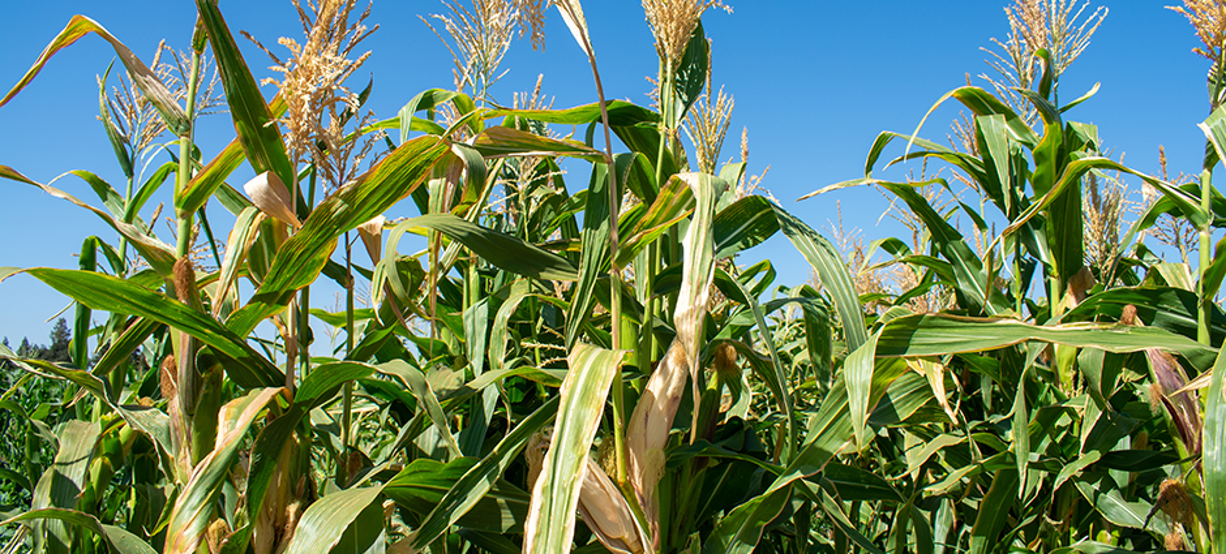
| the drooping leaf near [162, 314] distance to camera | 95.6 centimeters |
| point-to-point distance the green corn leaf near [1020, 333]–the drooping leaf near [162, 314] | 107.3 centimeters |
| distance from camera to the green corn leaf near [1020, 333] | 90.2 centimeters |
| sensor-to-corn husk near [655, 429] distance | 102.5 centimeters |
